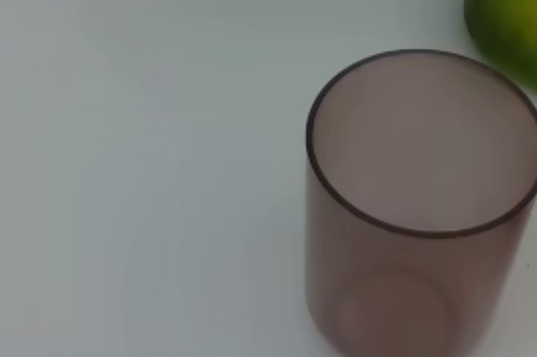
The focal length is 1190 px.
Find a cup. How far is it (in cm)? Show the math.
Position in the image: (427, 142)
Edge pixels: (308, 211), (530, 211)
Span in the image = 530 - 308 = 222 px
True span ≈ 6.3 cm
Distance from the camera = focal length · true span / span in the image = 1190 · 6.3 / 222 = 33.8 cm
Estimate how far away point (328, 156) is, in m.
0.34
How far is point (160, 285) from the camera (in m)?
0.41
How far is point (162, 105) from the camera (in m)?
0.46
